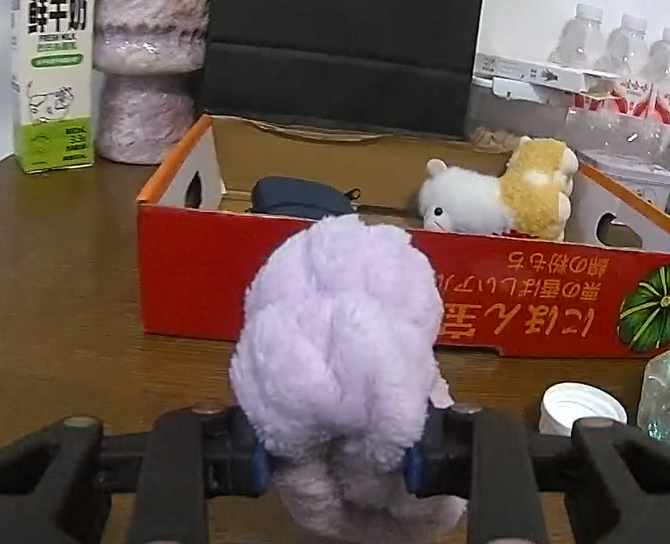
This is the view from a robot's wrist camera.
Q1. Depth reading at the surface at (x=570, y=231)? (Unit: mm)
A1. It's 484 millimeters away.

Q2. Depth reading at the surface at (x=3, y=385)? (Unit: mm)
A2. It's 240 millimeters away.

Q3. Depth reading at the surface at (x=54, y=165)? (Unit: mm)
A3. It's 522 millimeters away.

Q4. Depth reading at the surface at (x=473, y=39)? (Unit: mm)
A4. It's 518 millimeters away.

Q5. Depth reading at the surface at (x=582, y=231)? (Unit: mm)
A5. It's 465 millimeters away.

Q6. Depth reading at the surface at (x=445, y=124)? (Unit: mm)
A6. It's 556 millimeters away.

